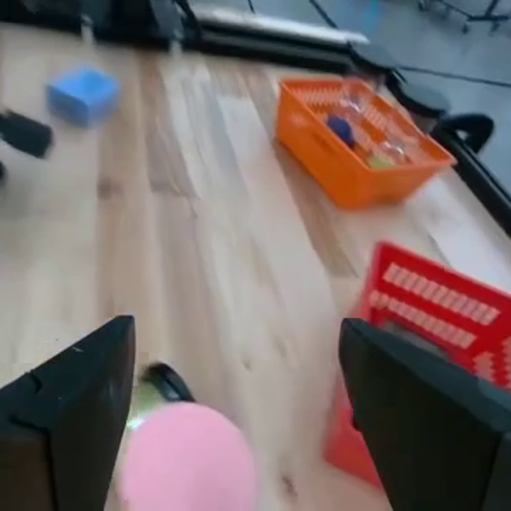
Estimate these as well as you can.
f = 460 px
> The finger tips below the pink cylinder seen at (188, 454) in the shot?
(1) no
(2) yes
(1)
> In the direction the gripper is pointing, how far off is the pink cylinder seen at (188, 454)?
1.9 centimeters
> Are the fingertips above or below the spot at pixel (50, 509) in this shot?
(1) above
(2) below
(1)
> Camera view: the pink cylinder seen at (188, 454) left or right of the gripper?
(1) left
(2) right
(1)
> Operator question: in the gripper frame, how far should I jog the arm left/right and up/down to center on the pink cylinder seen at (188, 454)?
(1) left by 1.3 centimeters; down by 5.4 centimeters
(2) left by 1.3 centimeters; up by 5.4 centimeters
(1)
